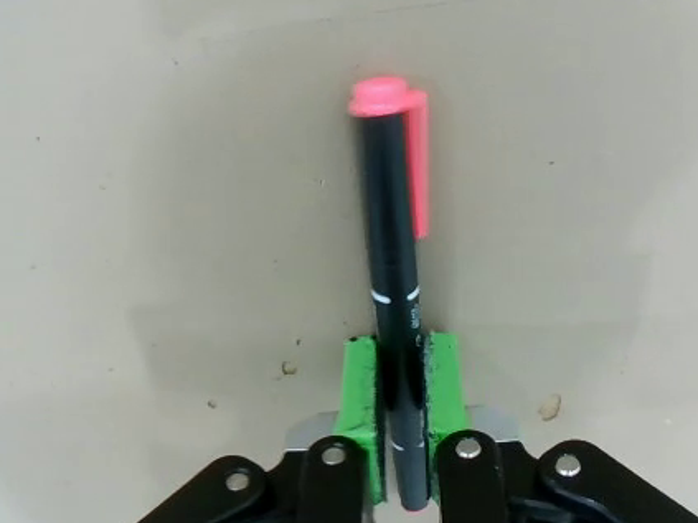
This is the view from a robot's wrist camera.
Prompt: Which is the more distant of the spot at <560, 409> and the pink cap? Answer in JSON.
Response: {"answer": "spot at <560, 409>"}

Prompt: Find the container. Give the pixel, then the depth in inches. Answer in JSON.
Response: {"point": null, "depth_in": null}

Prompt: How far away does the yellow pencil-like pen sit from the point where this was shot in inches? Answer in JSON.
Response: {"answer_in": null}

